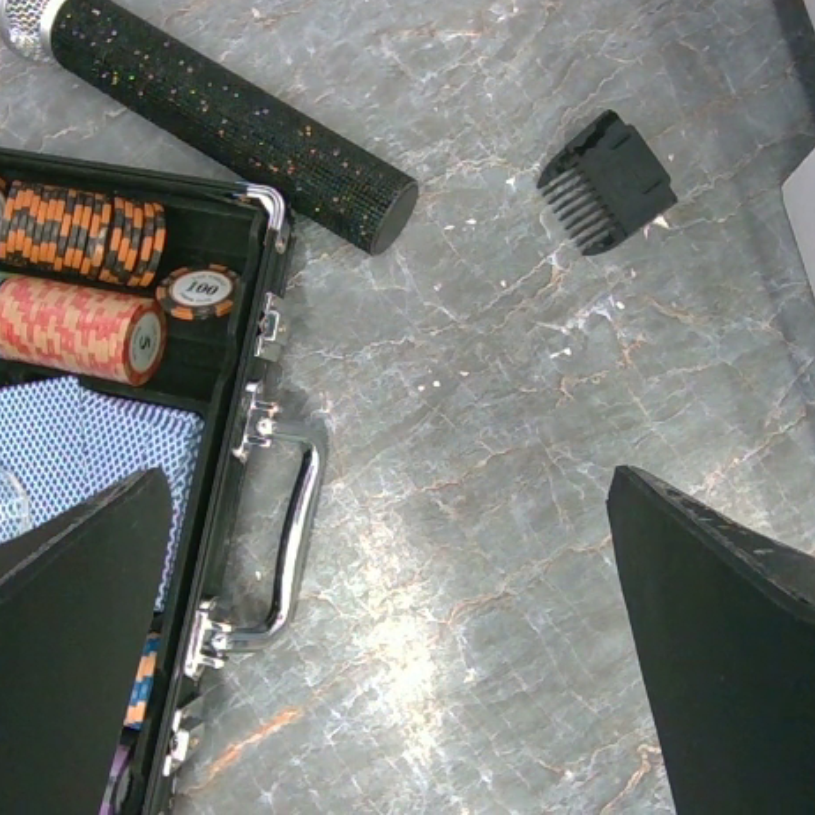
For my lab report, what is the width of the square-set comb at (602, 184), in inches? 1.9 in
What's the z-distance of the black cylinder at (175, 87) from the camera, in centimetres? 34.2 cm
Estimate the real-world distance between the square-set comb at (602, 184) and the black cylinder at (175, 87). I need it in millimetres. 196 mm
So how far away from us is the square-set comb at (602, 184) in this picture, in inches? 13.4 in
